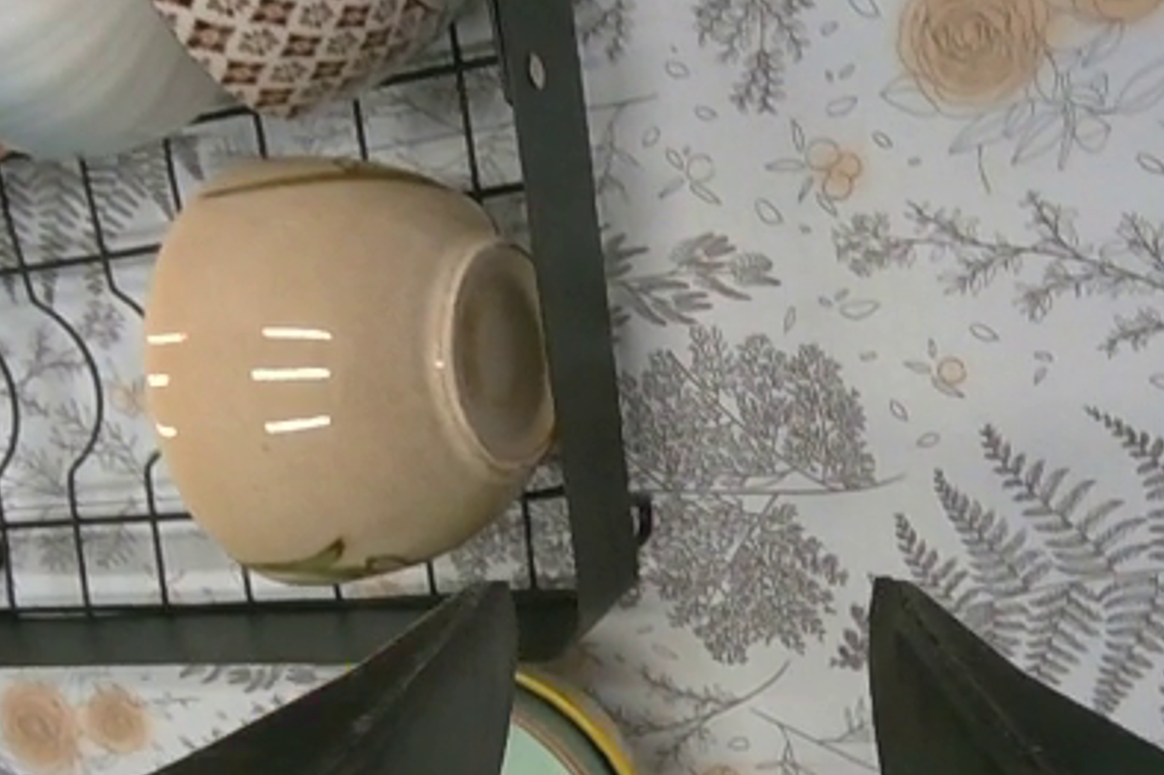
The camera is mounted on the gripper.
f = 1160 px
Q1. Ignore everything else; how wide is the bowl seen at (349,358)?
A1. 0.097 meters.

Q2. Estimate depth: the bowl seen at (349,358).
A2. 0.262 meters.

